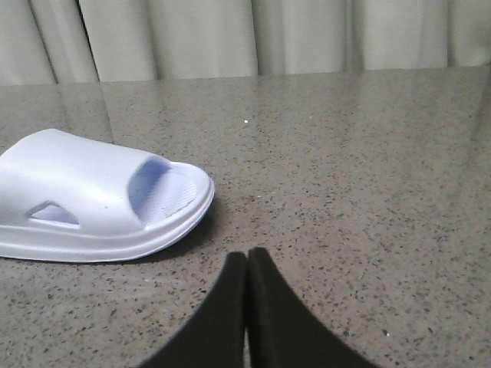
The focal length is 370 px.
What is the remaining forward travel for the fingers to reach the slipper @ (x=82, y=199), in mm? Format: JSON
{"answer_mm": 100}

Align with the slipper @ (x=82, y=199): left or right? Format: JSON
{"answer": "left"}

